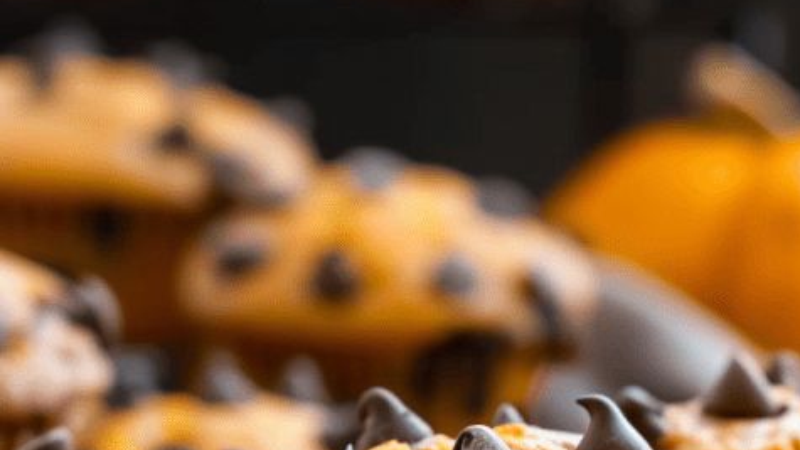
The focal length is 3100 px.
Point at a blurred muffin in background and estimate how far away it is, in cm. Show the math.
Pixel: (398, 285)
Edge pixels: (184, 267), (593, 305)
Size in the image = √((593 − 184)² + (305 − 267)²) = 411 px
Actual size ≈ 7.1 cm
Depth = focal length × actual size ÷ size in the image = 3100 × 7.1 ÷ 411 = 53.6 cm
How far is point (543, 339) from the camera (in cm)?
54.4
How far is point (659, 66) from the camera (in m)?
0.87
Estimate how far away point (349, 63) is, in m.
0.83
